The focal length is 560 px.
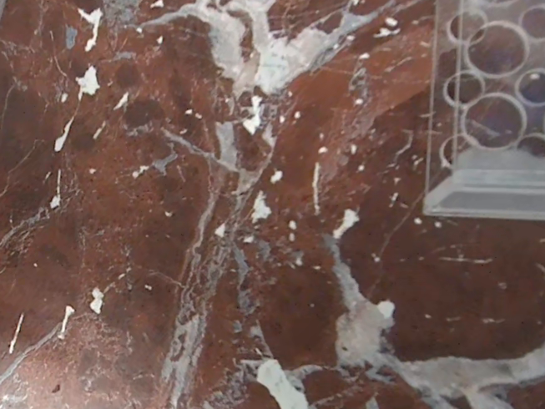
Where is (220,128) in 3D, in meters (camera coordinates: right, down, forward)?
(-0.020, -0.026, 0.216)

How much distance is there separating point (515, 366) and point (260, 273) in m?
0.079

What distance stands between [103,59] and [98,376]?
0.117 meters

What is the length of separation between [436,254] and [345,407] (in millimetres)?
55

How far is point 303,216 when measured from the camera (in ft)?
0.690

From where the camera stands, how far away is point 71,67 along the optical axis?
0.724ft

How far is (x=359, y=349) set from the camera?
7.99 inches

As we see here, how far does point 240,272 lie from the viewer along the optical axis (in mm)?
207

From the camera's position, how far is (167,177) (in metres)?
0.213

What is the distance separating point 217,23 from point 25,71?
7.9 centimetres

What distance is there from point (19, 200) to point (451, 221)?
15.3 cm

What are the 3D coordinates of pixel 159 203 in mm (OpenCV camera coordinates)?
(-42, 0, 211)

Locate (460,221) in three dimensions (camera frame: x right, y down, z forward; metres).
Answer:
(0.056, 0.007, 0.210)

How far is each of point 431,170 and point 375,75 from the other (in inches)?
1.40

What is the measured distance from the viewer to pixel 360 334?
20.4 cm

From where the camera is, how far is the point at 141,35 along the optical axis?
0.223 metres

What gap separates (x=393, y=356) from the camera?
0.203 metres

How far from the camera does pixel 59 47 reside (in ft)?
0.730
